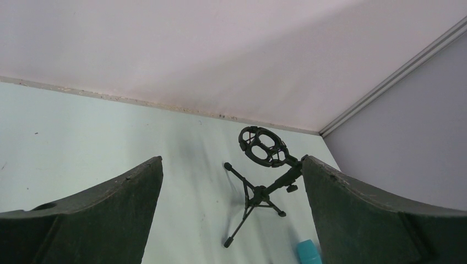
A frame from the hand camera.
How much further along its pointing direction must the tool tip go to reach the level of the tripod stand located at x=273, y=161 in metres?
0.144
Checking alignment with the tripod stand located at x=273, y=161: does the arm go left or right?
right
